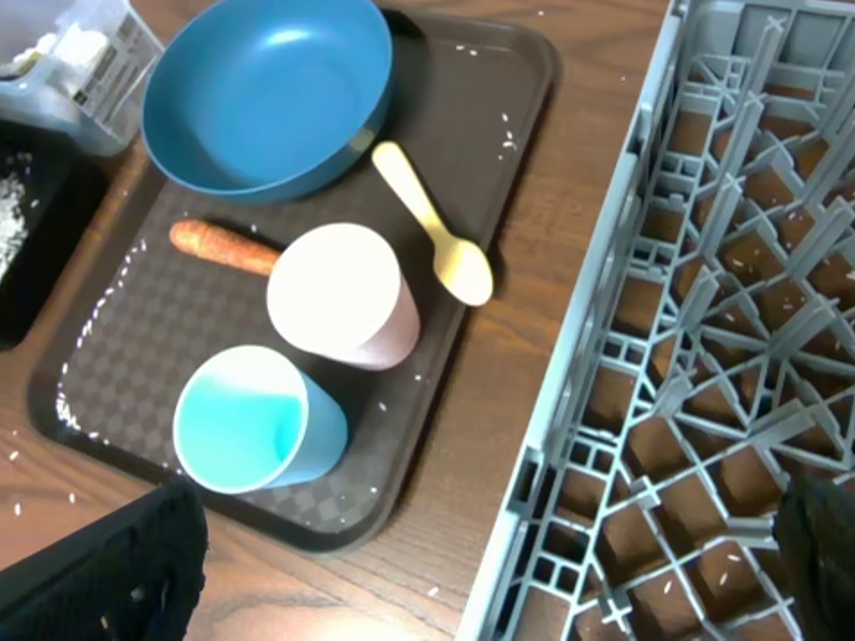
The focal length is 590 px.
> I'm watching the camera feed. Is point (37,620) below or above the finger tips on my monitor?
Below
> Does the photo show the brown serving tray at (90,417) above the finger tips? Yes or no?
Yes
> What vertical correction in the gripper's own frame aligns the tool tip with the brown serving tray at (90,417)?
Down 6.7 in
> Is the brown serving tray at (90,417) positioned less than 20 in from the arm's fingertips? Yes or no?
Yes
